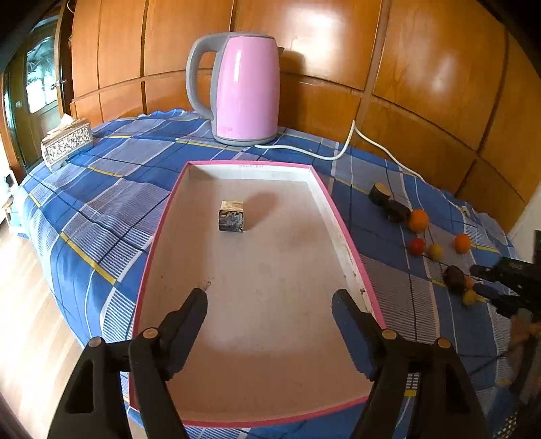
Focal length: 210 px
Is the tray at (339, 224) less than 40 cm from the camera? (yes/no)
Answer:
Yes
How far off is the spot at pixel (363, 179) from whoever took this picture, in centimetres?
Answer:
About 36.9 cm.
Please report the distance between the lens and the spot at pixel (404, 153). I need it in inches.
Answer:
Around 17.6 in.
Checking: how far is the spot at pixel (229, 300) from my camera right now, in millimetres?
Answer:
Maybe 170 mm.
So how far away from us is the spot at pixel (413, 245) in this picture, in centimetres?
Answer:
Approximately 24.2 cm.
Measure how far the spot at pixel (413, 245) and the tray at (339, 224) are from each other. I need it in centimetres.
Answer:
About 13.3 cm, straight-line.
